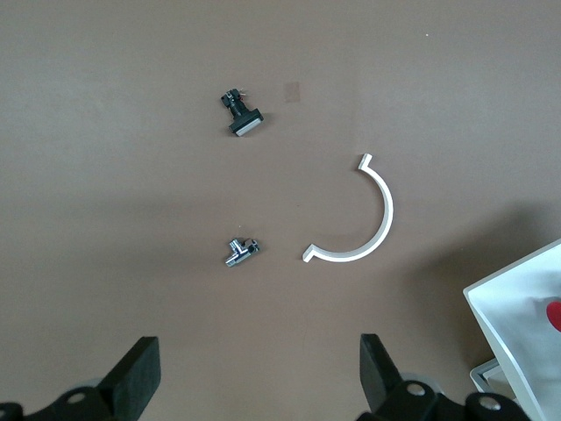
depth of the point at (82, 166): 538 mm.
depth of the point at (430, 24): 495 mm.
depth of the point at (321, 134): 525 mm.
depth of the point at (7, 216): 553 mm.
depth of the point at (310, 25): 497 mm.
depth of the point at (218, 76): 511 mm.
